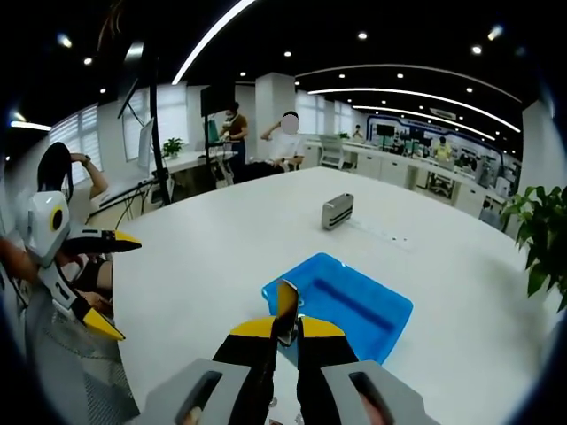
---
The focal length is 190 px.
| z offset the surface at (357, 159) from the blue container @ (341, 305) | 2.3 m |
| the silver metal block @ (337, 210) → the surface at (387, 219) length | 0.2 m |
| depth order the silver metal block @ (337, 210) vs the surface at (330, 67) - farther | the surface at (330, 67) |
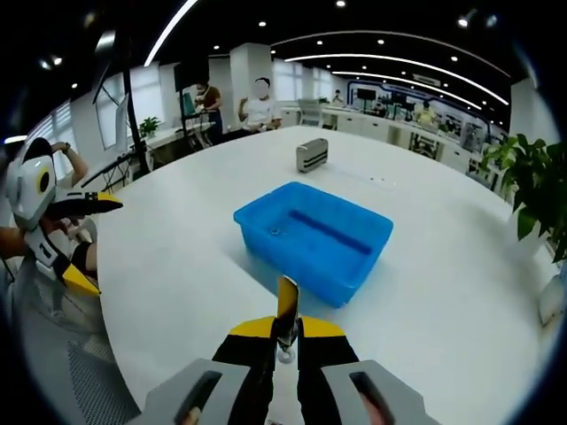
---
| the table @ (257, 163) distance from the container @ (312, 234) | 0.3 m |
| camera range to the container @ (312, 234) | 0.3 m |
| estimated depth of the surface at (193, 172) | 0.5 m |
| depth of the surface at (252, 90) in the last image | 2.8 m |
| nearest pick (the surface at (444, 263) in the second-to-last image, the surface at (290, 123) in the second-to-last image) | the surface at (444, 263) in the second-to-last image |
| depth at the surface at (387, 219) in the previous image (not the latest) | 0.5 m |
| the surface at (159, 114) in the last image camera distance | 2.8 m |
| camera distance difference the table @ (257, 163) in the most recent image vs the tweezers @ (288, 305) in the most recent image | 0.4 m |
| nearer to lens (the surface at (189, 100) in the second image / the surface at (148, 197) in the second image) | the surface at (148, 197) in the second image |
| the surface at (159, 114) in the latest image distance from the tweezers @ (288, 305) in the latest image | 4.5 m |
